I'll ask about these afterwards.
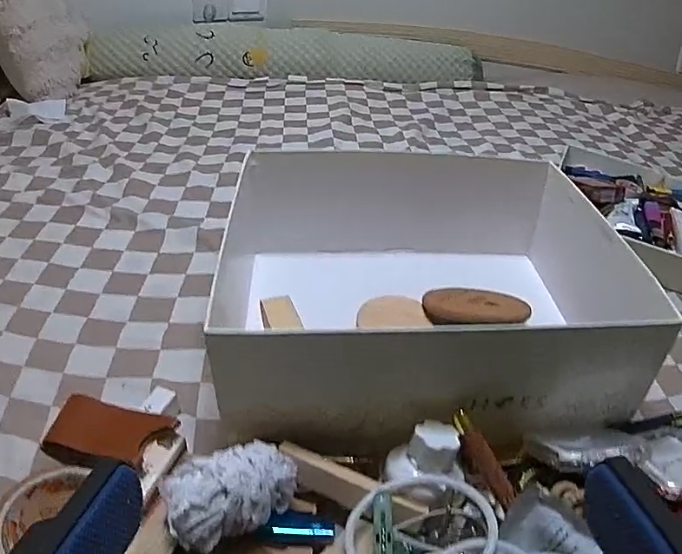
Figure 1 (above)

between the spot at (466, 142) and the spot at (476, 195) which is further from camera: spot at (466, 142)
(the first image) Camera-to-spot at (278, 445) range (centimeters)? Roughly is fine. 33
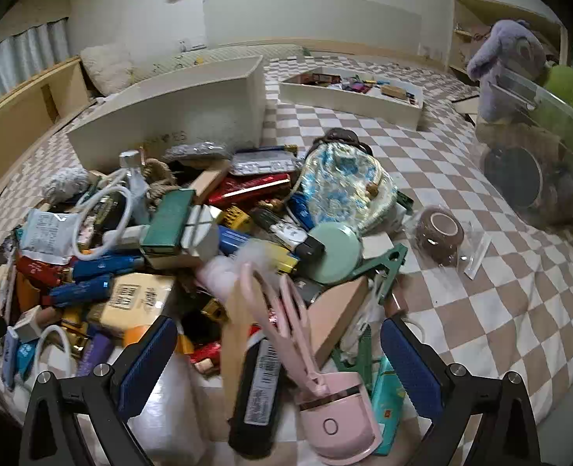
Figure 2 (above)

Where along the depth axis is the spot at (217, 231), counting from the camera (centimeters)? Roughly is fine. 18
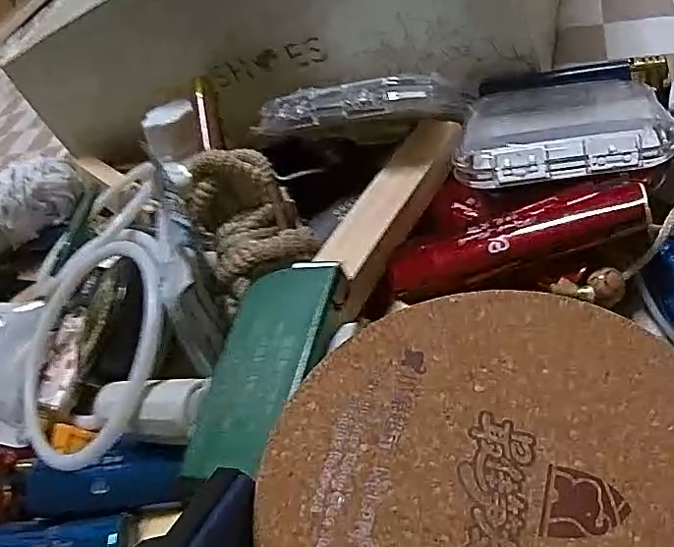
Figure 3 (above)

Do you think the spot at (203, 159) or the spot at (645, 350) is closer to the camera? spot at (645, 350)
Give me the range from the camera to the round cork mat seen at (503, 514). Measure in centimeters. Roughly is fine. 10
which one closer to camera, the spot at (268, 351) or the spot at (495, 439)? spot at (495, 439)
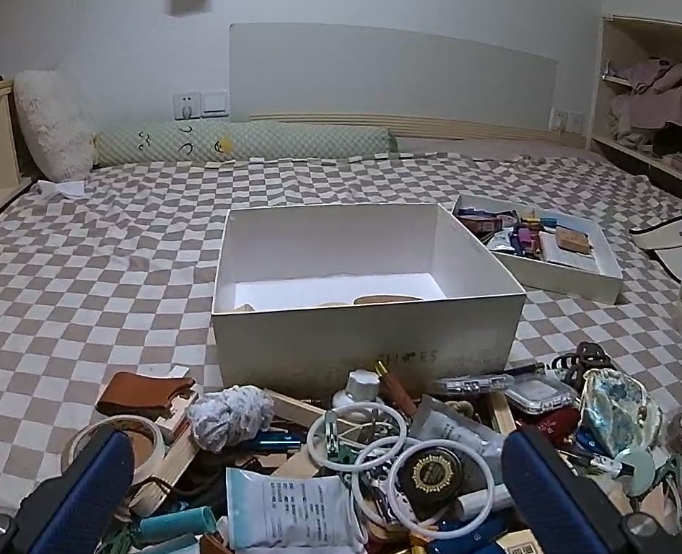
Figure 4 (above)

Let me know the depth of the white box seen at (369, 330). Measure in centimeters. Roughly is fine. 40
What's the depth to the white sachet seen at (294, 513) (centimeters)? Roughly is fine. 27
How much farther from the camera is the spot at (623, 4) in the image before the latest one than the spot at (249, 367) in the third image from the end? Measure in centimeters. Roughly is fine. 16
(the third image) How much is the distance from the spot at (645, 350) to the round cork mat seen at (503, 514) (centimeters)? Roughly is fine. 5
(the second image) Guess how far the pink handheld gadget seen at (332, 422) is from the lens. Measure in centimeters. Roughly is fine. 9
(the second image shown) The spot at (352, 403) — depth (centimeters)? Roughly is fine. 10
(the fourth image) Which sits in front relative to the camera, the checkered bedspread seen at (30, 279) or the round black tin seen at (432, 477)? round black tin
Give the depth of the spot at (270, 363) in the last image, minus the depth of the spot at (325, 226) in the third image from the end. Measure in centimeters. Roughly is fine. 21
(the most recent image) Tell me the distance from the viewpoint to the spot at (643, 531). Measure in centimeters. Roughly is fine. 6
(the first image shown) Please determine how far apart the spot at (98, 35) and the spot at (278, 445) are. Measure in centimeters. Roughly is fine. 109
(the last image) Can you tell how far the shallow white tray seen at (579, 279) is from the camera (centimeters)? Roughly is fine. 64
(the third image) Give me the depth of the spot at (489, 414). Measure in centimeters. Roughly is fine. 11
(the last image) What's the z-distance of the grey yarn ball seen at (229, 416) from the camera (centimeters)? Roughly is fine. 33
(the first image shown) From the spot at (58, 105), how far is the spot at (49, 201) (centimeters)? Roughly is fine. 36
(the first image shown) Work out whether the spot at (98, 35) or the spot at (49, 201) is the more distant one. spot at (98, 35)
